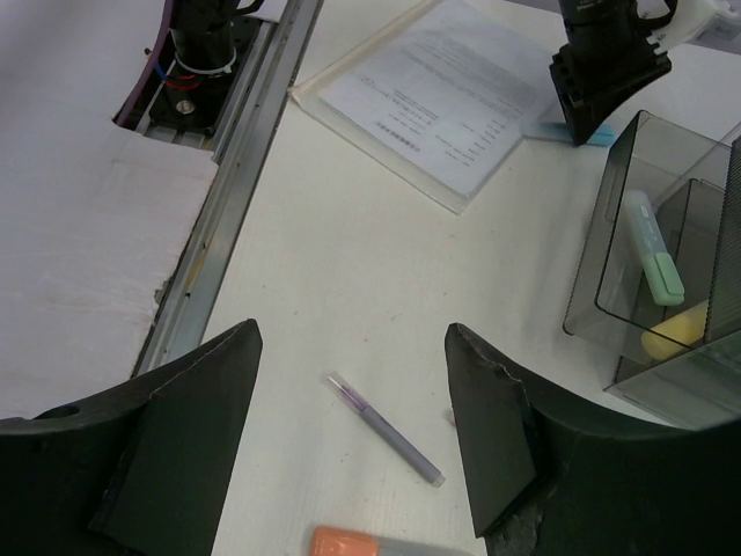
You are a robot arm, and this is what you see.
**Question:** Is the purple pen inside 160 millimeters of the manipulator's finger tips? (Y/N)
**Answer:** N.

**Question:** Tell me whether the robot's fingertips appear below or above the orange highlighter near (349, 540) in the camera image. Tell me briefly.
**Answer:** The robot's fingertips appear above the orange highlighter near (349, 540) in the camera image.

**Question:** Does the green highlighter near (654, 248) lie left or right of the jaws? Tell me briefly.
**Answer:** Pretty sure it's right.

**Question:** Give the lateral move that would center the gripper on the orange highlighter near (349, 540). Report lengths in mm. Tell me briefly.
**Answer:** Close to 9 millimeters to the left.

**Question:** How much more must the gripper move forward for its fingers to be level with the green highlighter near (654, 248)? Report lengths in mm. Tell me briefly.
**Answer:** Approx. 192 millimeters.

